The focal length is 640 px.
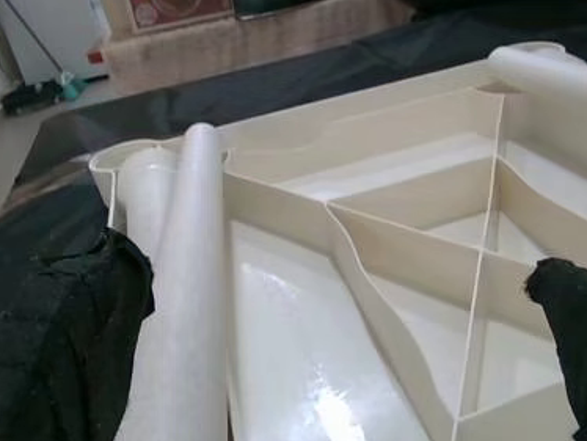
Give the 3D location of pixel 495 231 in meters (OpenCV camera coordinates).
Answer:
(0.104, 0.006, 0.325)

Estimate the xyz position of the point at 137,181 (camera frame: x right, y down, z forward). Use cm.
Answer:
(-10.0, -2.5, 41.5)

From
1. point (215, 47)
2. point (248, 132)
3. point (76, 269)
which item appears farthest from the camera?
point (215, 47)

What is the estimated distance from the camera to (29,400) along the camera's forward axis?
6.6 cm

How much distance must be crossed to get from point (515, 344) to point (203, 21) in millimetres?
974

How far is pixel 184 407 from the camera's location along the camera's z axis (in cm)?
19.5

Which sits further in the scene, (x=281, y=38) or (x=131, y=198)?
(x=281, y=38)

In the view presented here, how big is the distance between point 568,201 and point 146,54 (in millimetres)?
888

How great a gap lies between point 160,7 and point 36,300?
110.7 cm

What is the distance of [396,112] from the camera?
1.515 ft

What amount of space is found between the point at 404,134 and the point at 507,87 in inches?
3.20

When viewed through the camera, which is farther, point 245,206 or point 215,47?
point 215,47

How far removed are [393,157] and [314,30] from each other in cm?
71.8

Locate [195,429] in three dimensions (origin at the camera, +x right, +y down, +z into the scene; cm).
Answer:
(-2.8, 6.1, 18.8)

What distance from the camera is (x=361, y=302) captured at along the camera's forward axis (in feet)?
1.007

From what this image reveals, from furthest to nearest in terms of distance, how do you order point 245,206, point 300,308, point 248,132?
point 248,132
point 245,206
point 300,308

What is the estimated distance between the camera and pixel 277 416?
0.829ft

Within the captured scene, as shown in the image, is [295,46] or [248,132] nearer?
[248,132]

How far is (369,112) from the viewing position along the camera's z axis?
47.6cm

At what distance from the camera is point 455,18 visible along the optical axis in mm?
763

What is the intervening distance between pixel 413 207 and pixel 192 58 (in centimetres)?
83.5

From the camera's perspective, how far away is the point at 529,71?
1.382 ft

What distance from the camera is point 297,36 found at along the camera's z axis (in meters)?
1.098
